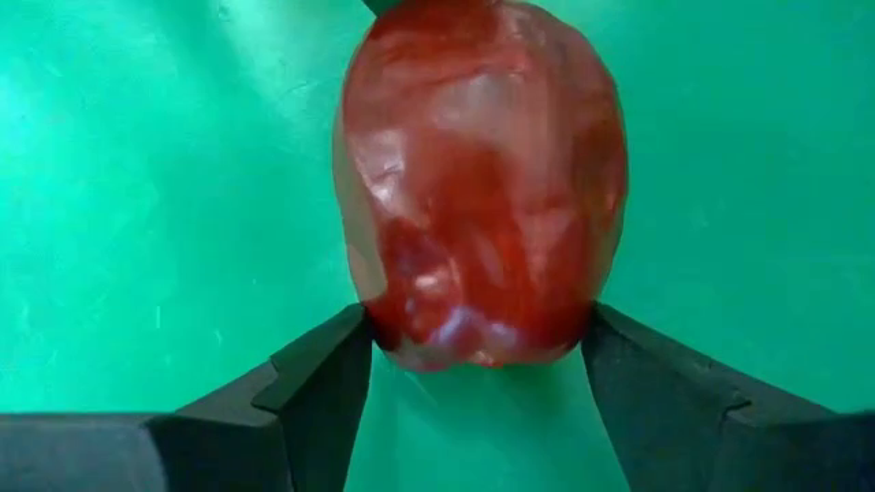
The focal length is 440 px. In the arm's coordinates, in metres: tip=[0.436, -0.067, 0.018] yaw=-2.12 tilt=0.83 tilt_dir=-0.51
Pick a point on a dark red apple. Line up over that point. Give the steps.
Dark red apple: at (481, 142)
Spot straight below the gripper: (481, 327)
Gap right in the picture ≈ 0.000 m
Gap up in the picture ≈ 0.021 m
Picture right, in the arm's axes = (cos(yaw), sin(yaw)) = (cos(-2.12), sin(-2.12)) = (-0.522, -0.853)
Picture up, in the arm's axes = (-sin(yaw), cos(yaw)) = (0.853, -0.522)
Move = gap right × picture right + gap up × picture up = 0.000 × (-0.522, -0.853) + 0.021 × (0.853, -0.522) = (0.018, -0.011) m
Goal = tip + move = (0.436, -0.067) + (0.018, -0.011) = (0.454, -0.078) m
Length of the move = √(0.018² + (-0.011)²) = 0.021 m
Lined up before moving (within 0.02 m)? 0.021 ≥ 0.02, so no
